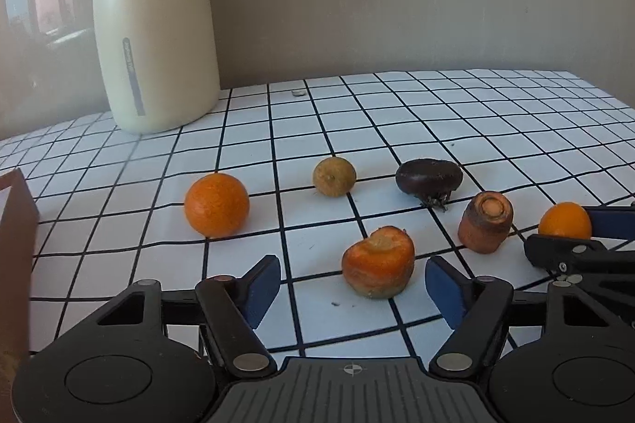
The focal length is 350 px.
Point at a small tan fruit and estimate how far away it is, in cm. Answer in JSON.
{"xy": [334, 175], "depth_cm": 22.3}
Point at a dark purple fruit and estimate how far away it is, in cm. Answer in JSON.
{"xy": [429, 177], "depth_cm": 21.6}
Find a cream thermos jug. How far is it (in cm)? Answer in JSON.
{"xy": [154, 12], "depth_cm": 25.8}
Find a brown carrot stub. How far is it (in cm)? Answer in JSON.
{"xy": [487, 221], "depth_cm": 17.9}
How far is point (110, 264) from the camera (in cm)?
17.6
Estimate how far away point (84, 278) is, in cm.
16.3
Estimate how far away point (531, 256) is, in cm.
17.5
